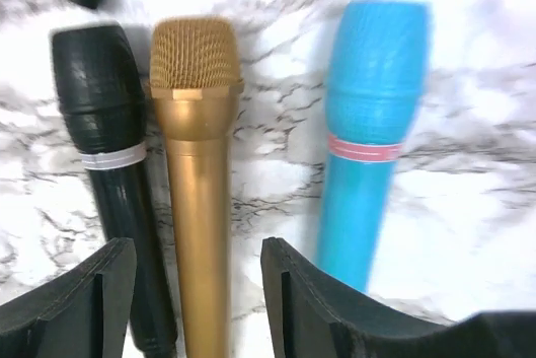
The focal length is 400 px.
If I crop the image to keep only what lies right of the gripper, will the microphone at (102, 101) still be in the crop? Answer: no
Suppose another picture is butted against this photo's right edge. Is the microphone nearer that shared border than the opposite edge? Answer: no
